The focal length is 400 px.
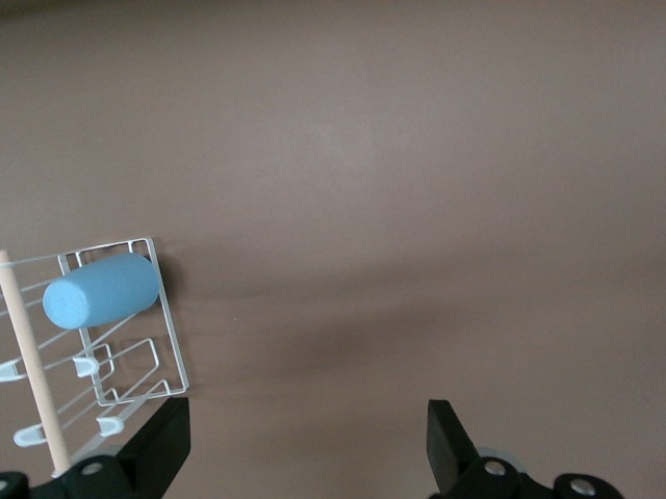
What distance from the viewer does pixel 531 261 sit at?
0.53 metres

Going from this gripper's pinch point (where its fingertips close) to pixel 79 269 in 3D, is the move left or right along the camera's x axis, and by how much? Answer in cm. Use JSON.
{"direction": "left", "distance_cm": 27.2}

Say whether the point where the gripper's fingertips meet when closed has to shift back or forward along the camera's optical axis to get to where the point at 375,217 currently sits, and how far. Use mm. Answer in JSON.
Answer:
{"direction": "forward", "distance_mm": 369}

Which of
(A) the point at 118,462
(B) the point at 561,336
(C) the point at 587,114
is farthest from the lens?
(B) the point at 561,336

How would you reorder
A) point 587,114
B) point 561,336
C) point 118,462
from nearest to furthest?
point 118,462
point 587,114
point 561,336

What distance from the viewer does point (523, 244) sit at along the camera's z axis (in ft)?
1.74

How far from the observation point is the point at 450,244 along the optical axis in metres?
0.54

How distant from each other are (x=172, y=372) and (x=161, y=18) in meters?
0.48

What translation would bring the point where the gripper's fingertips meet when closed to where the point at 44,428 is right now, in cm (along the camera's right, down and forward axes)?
(-29.3, 11.9, 25.0)

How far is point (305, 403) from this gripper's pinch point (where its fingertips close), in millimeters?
445

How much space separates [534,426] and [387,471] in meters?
0.22

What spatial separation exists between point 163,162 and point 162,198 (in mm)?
47

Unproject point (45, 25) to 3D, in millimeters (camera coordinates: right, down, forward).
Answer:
(-372, -292, 512)

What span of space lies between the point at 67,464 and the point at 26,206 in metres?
0.35

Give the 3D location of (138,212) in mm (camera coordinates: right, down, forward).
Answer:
(-268, -56, 546)

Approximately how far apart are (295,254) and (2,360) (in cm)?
46.4

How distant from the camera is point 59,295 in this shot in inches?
16.07

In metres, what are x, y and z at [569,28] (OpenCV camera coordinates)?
(0.284, -0.274, 0.486)

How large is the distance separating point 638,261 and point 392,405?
383 mm

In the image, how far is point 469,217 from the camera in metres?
0.53

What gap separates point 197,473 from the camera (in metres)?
0.61

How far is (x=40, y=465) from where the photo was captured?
2.016 ft

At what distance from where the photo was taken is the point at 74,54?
20.32 inches

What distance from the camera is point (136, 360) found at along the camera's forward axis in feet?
1.91

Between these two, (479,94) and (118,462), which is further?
(479,94)

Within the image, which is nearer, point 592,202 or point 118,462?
point 118,462

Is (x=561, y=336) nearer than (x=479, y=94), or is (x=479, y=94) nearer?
(x=479, y=94)
